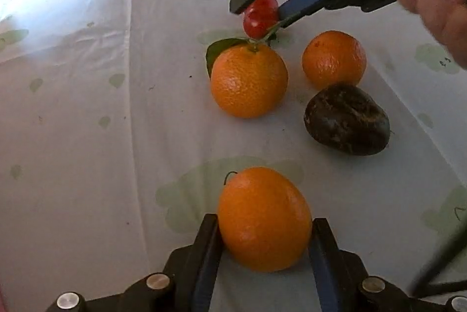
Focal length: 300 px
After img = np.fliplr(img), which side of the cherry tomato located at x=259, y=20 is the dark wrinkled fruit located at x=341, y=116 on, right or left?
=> left
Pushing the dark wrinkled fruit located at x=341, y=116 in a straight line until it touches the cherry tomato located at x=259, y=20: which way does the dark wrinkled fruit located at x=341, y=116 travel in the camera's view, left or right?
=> left
